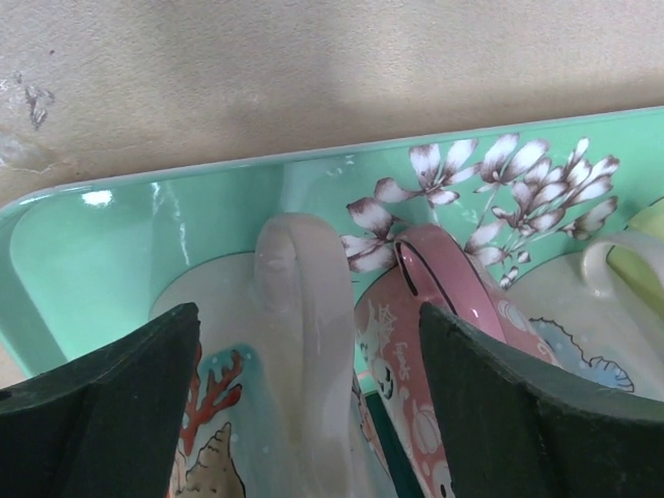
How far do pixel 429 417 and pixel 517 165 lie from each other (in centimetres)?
12.7

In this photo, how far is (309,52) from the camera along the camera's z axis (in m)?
0.158

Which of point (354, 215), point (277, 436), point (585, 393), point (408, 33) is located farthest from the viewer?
point (354, 215)

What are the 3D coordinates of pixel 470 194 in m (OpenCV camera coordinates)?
(0.068, -0.027, 0.226)

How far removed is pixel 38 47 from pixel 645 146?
11.04 inches

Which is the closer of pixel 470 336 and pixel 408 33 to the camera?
pixel 470 336

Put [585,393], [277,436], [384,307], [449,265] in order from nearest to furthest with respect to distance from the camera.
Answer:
[585,393] < [277,436] < [449,265] < [384,307]

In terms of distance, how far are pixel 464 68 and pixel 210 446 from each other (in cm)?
17.0

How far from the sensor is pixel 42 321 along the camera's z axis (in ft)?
0.627

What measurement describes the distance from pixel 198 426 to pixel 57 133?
0.363 ft

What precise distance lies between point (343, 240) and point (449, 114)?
0.073 metres

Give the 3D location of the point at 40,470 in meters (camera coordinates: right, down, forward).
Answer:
(-0.047, 0.036, 0.069)

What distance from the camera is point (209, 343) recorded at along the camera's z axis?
174mm

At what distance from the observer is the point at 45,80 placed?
13.5 centimetres

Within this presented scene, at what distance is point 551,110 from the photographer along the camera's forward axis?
0.212 m

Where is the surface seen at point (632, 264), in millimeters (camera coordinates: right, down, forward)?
(175, 9, 269)

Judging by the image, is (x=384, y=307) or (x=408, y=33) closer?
(x=408, y=33)

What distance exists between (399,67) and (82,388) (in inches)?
5.92

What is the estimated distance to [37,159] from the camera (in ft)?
0.492

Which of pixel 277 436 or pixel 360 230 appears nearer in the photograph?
pixel 277 436

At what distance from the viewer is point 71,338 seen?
204mm

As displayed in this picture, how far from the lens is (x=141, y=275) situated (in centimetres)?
19.3

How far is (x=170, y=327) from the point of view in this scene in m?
0.123
